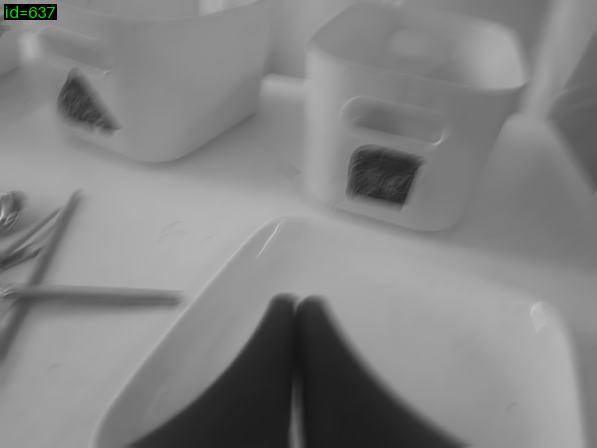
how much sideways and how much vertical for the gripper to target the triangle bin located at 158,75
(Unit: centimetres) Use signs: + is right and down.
(-12.1, -3.6)
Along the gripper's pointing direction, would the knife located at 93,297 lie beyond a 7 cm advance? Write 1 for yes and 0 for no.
1
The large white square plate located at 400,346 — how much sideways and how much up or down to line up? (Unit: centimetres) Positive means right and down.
(+7.3, +13.0)
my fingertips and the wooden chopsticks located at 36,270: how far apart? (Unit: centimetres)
29.3
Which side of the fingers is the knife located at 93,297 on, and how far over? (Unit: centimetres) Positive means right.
-13.9
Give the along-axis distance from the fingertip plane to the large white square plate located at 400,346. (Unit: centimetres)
16.1
